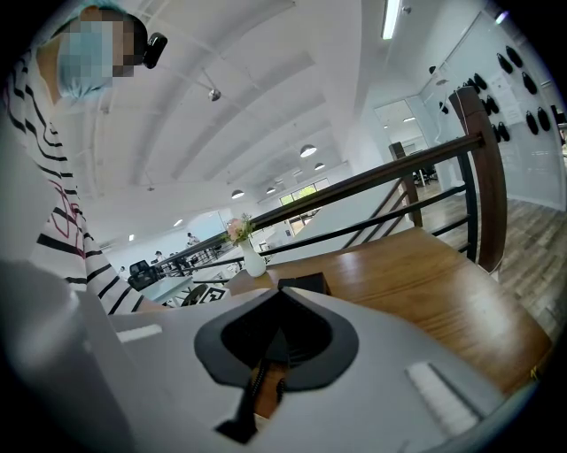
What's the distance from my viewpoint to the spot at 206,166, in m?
That's 4.57 m.
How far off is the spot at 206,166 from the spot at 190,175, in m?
0.81 m
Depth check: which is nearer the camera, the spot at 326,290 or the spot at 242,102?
The spot at 326,290 is in front.
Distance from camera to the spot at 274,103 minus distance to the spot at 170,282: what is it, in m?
It's 1.69 m farther away.
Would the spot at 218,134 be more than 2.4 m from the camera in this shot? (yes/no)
yes
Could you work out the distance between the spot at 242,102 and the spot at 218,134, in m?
They're about 1.23 m apart.
